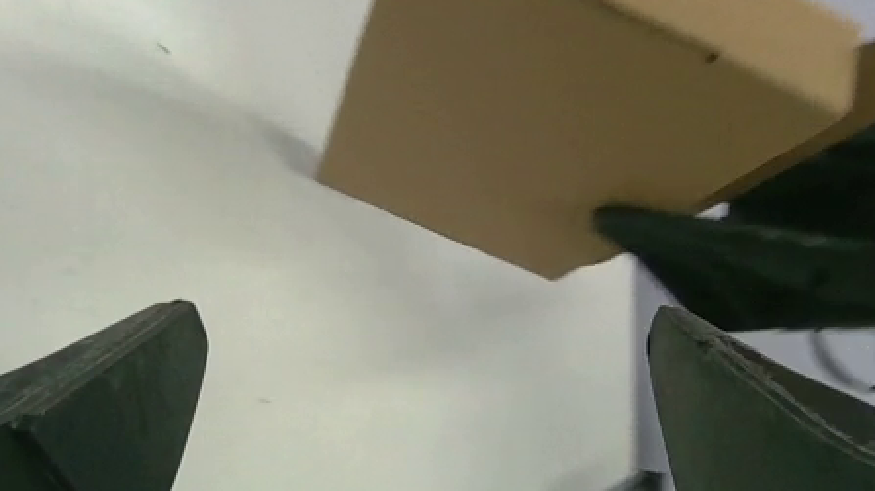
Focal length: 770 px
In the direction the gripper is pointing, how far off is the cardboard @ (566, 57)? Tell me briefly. Roughly 9.6 cm ahead of the tips.
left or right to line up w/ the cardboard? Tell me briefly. My answer: right.
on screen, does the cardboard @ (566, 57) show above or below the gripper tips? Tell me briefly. In the photo, the cardboard @ (566, 57) is above the gripper tips.
